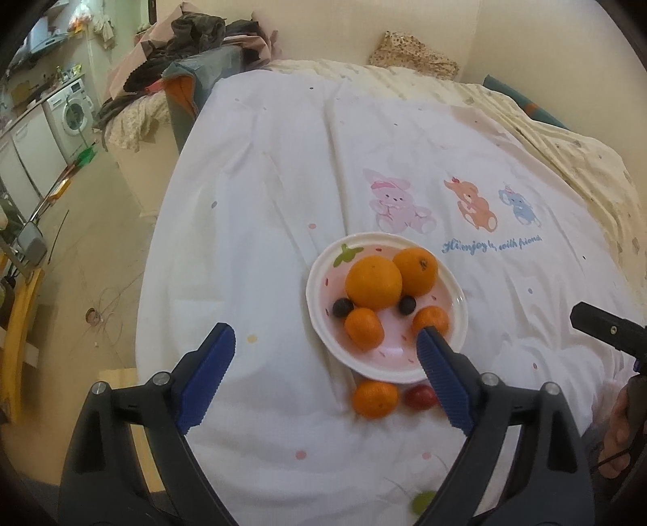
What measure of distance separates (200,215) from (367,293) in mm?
232

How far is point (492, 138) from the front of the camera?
62.6 centimetres

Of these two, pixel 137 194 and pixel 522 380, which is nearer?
pixel 522 380

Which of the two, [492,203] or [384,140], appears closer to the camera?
[492,203]

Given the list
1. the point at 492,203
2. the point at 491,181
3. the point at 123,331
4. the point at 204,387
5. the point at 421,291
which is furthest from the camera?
the point at 123,331

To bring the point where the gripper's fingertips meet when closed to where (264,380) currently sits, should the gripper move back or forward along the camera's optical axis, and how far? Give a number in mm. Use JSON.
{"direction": "forward", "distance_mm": 75}

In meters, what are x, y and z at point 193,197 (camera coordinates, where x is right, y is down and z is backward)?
(-0.187, -0.089, -0.310)

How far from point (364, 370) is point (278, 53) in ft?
4.58

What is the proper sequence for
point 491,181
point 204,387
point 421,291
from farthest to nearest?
point 491,181
point 421,291
point 204,387

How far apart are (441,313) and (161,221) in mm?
382

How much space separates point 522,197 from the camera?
0.45 metres

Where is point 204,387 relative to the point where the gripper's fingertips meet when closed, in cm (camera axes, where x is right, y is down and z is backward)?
(-4.4, 1.2, 5.5)

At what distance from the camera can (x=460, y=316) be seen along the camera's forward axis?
266mm

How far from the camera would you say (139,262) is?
0.82 metres

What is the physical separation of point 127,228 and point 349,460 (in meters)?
1.25

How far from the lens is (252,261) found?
28.3 centimetres

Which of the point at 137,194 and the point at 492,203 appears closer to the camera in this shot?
the point at 492,203

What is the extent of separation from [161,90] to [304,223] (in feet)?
2.00

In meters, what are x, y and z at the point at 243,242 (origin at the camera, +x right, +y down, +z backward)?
(-0.099, -0.022, -0.293)

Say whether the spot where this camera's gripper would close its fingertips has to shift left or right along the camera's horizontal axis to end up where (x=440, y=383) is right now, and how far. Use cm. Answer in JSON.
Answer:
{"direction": "right", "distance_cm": 4.5}

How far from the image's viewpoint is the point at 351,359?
0.22 m

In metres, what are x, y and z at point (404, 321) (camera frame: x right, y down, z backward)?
(0.095, 0.074, -0.280)

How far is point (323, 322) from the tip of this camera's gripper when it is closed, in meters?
0.12

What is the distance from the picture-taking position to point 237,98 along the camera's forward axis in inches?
15.78

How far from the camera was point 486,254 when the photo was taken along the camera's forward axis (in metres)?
0.34

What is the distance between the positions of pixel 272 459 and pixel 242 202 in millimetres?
311

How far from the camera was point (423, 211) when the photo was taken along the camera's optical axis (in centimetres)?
38.8
